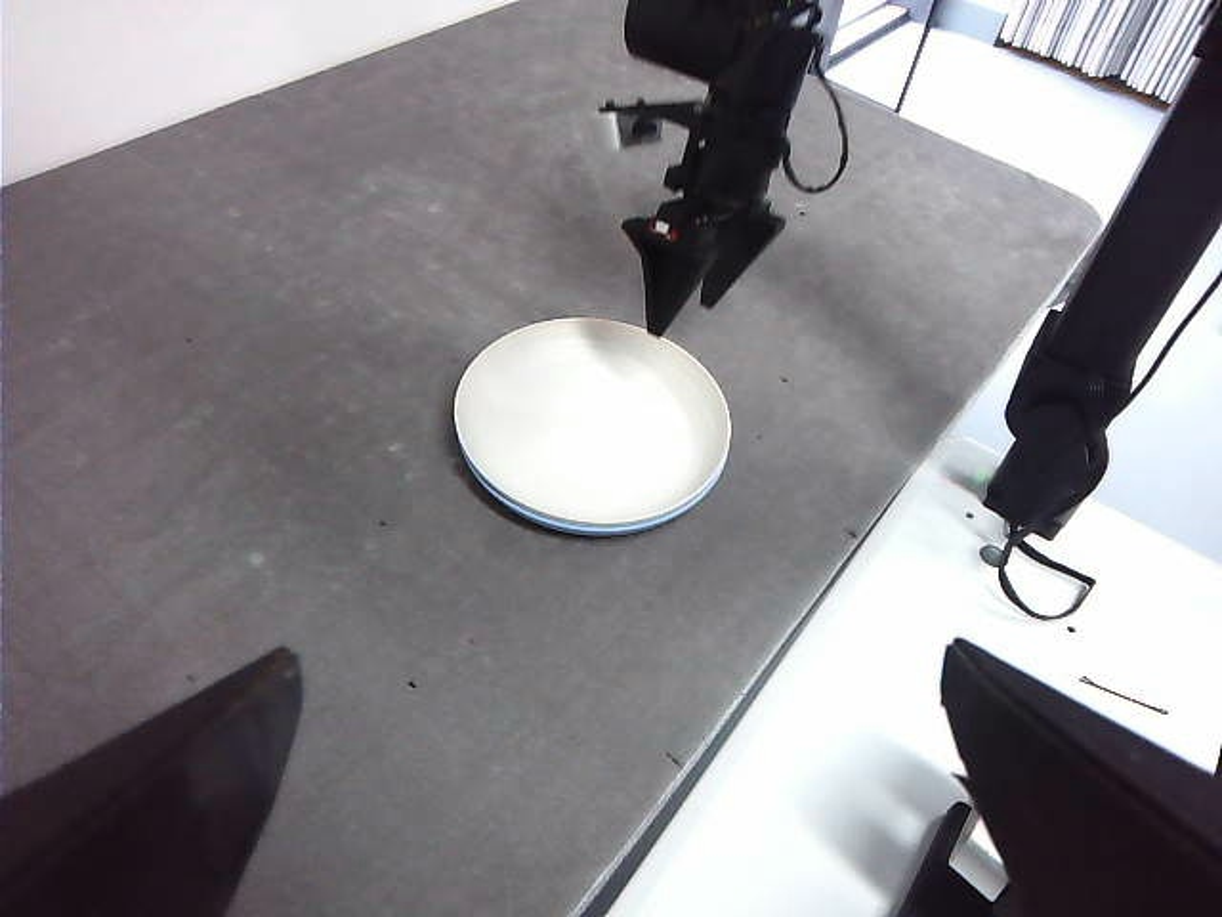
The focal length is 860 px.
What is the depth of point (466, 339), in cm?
71.5
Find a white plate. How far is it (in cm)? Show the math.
Pixel: (592, 425)
Edges: (457, 426), (730, 426)
Apparent size = 730 - 457 = 273 px
True size ≈ 20.1 cm
Distance = focal length × true size / apparent size = 860 × 20.1 / 273 = 63.3 cm
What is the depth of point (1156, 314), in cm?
52.8
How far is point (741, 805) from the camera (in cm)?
48.5
